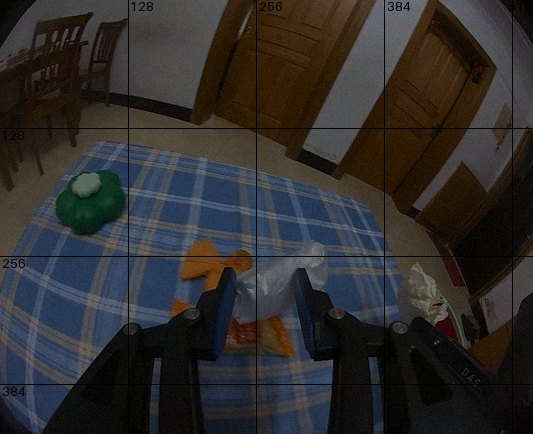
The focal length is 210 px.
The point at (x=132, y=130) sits 52.1 inches from the camera.
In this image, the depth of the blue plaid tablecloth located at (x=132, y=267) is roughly 6.9 inches.
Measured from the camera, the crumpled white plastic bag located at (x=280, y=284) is 4.7 inches away.
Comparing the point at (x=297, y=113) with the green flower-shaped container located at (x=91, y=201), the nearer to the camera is the green flower-shaped container located at (x=91, y=201).
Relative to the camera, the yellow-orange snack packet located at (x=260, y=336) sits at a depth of 6.1 inches.
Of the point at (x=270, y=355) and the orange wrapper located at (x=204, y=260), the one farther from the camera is the orange wrapper located at (x=204, y=260).
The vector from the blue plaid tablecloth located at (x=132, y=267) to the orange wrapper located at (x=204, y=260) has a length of 3.0 inches.
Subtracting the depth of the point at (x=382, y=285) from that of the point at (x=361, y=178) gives 69.8 inches.
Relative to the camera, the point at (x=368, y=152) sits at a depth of 72.4 inches.
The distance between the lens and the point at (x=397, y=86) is 47.8 inches.
